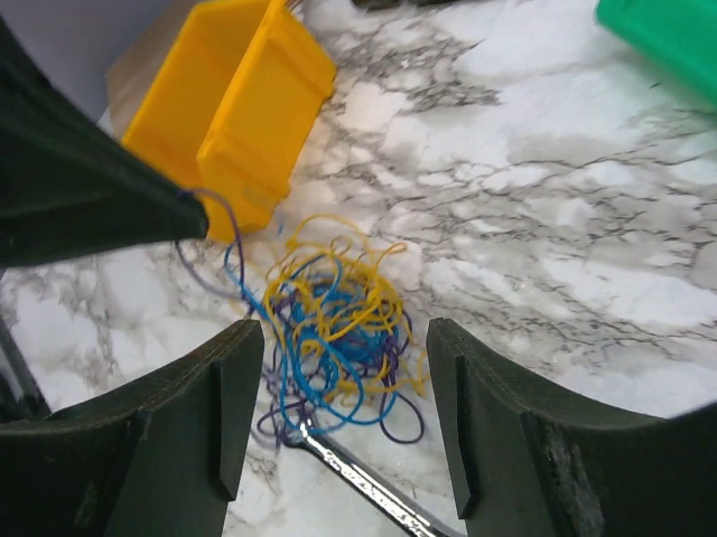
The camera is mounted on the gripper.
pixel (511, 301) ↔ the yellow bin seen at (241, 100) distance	8.3in
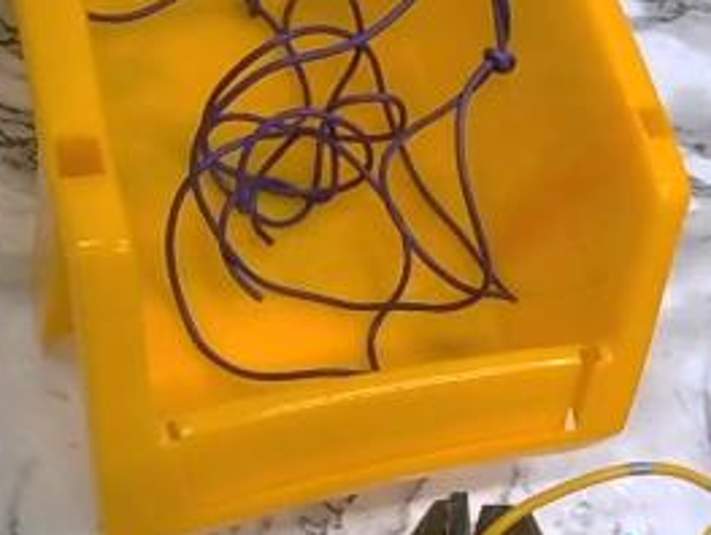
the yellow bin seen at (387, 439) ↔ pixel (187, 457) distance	1.6in
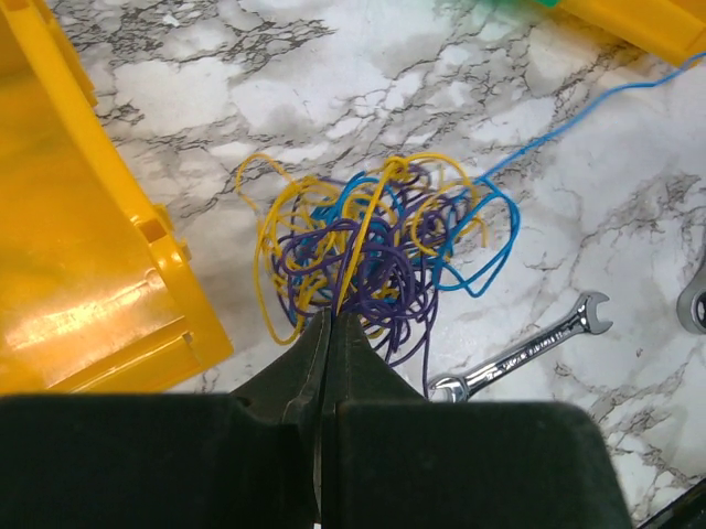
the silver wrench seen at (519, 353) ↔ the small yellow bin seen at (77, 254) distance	10.1in
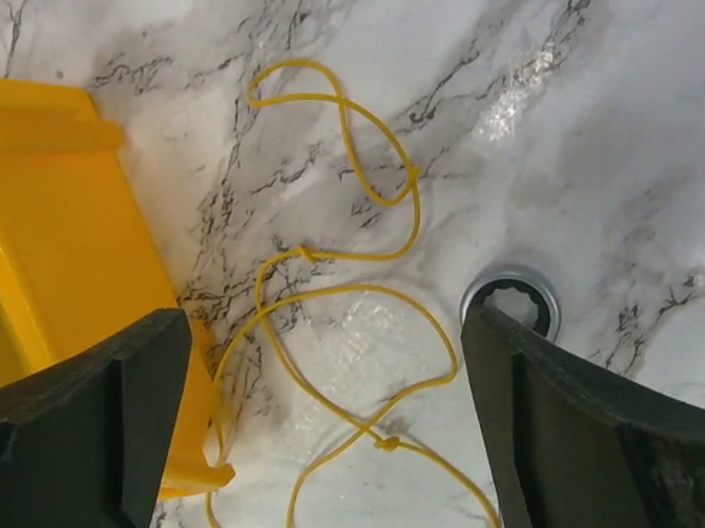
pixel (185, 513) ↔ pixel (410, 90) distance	8.4in
